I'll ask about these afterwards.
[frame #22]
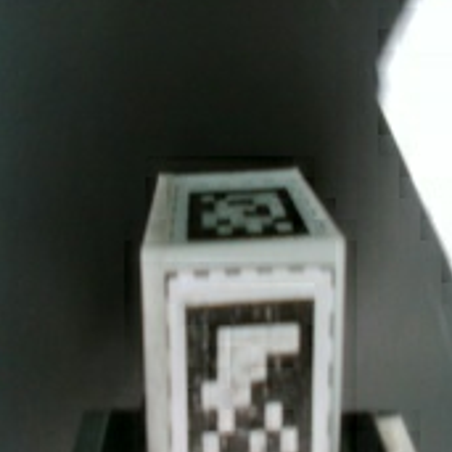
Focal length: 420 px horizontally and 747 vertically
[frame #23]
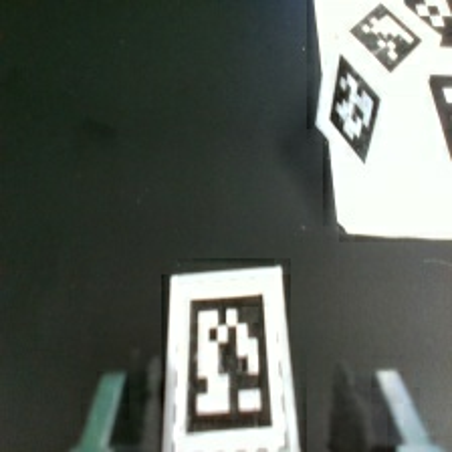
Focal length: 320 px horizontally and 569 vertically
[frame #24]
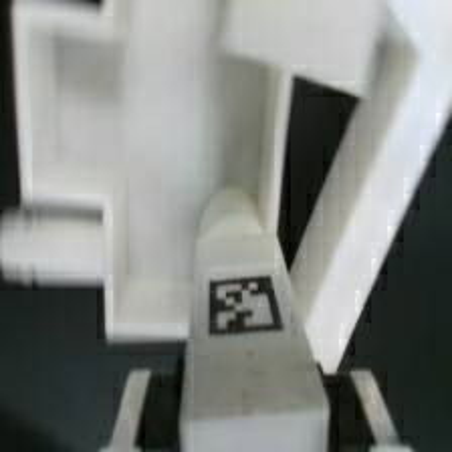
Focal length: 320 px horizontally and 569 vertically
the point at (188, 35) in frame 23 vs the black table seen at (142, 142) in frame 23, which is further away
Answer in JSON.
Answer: {"estimate": "point at (188, 35) in frame 23"}
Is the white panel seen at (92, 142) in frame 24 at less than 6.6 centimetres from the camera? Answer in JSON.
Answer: {"estimate": false}
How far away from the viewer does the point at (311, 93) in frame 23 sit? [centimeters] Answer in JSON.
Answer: {"estimate_cm": 16.0}
